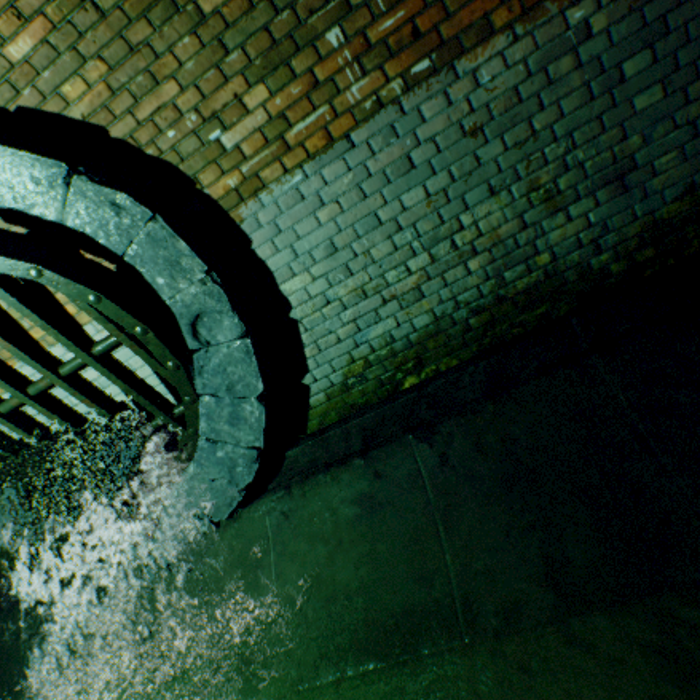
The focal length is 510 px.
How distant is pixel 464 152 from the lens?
9.46 ft

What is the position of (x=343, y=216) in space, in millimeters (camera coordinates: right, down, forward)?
(-47, -802, 3052)

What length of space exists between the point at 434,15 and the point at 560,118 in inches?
33.8

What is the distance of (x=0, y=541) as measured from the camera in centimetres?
407

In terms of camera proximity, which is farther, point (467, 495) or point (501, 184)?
point (467, 495)

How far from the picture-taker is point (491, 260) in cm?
319

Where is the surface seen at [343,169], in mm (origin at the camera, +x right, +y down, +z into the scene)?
(-45, -1033, 2922)

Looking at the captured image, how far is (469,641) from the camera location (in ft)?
8.60

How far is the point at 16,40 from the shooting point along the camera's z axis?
2390 mm

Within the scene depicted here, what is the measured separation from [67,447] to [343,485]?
2094mm

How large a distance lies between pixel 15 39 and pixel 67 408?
2270mm

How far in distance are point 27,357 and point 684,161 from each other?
13.0 feet

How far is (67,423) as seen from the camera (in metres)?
3.43

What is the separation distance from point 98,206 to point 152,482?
2206mm

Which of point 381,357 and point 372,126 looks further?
point 381,357

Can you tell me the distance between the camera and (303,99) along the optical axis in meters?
2.73

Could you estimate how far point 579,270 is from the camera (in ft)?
10.6

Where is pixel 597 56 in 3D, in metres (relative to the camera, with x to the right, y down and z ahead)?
(1.24, -1.48, 2.67)

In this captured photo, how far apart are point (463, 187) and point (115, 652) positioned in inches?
165

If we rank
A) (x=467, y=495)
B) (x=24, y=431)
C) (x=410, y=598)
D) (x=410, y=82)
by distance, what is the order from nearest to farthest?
(x=410, y=82) < (x=410, y=598) < (x=467, y=495) < (x=24, y=431)

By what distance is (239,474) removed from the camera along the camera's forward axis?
3663 millimetres

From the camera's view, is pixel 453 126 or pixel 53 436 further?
pixel 53 436

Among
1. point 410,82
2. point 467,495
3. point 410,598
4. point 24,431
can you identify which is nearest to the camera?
point 410,82
